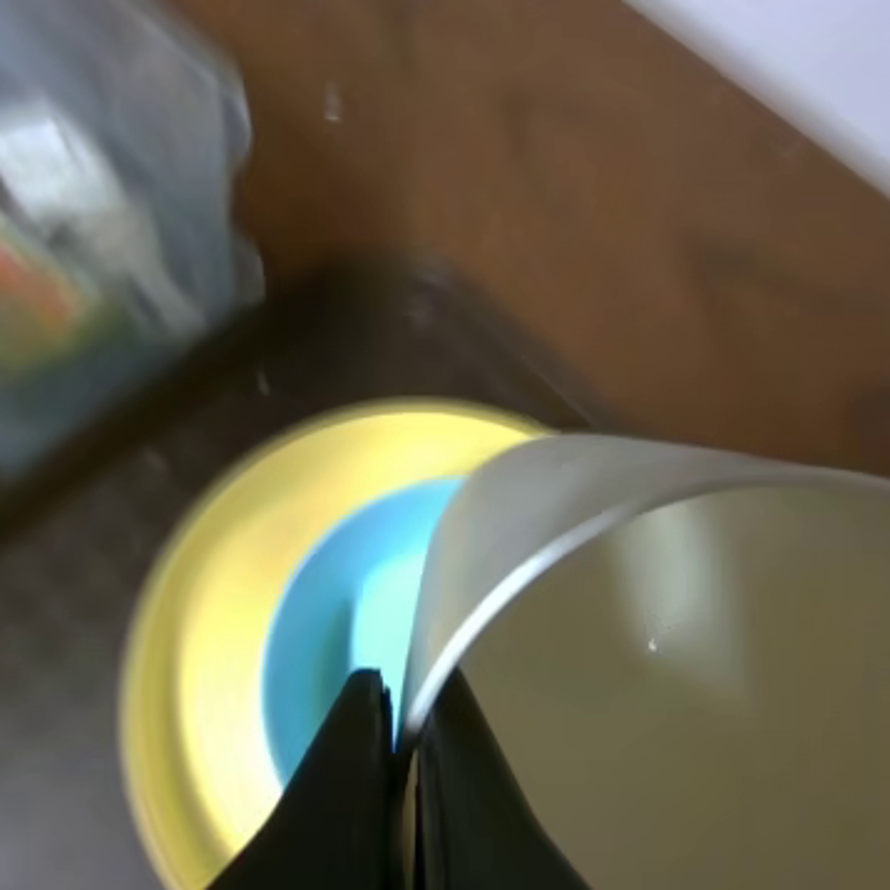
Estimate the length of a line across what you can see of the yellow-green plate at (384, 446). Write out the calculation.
True span ≈ 15.7 cm
Opposite edges: (129, 803), (417, 400)
Span in the image = √((417 − 129)² + (803 − 400)²) = 495 px
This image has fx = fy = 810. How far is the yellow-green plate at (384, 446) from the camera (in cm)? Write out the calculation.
Depth = focal length × true span / span in the image = 810 × 15.7 / 495 = 25.7 cm
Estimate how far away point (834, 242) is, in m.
0.359
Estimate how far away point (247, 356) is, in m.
0.307
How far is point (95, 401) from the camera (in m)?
0.290
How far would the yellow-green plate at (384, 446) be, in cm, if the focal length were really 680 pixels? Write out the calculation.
Depth = focal length × true span / span in the image = 680 × 15.7 / 495 = 21.6 cm
